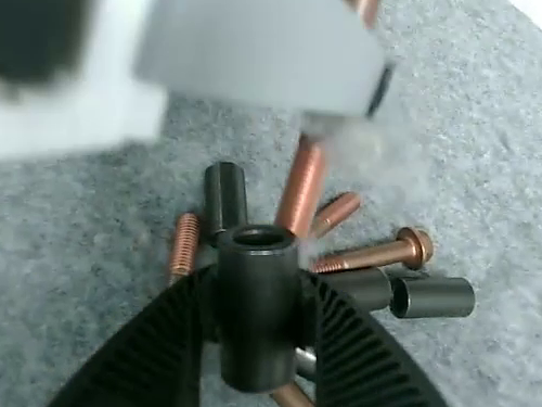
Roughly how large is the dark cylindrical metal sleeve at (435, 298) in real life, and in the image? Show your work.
Physical size ≈ 3.6 cm
Endpoints: (392, 298), (475, 298)
Size in pixels = 475 - 392 = 83 px
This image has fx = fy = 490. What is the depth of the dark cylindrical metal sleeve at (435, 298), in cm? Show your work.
Distance = focal length × physical size / size in pixels = 490 × 3.6 / 83 = 21.3 cm
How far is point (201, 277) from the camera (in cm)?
12.0
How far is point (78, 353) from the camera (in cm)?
16.2
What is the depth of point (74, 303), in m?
0.170
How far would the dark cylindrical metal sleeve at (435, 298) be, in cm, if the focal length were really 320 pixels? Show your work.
Distance = focal length × physical size / size in pixels = 320 × 3.6 / 83 = 13.9 cm
